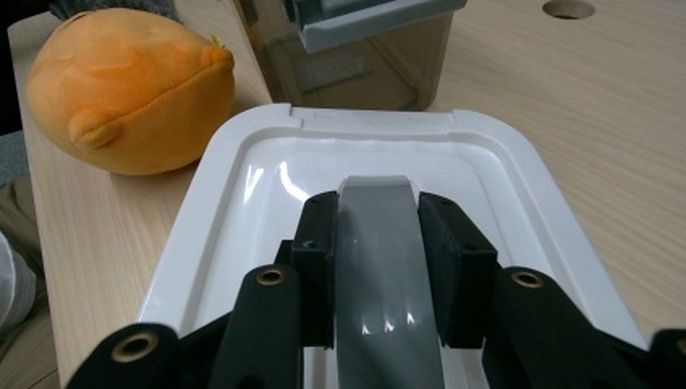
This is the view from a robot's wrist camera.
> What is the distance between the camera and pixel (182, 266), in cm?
11.6 centimeters, roughly.
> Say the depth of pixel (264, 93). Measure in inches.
About 13.0 inches from the camera.
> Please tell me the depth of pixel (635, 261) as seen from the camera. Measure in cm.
About 18.9 centimeters from the camera.
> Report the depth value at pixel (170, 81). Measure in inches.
8.5 inches.
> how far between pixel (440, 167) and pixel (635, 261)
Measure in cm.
Estimated: 12.0 centimeters.
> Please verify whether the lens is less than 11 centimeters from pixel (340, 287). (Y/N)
Y
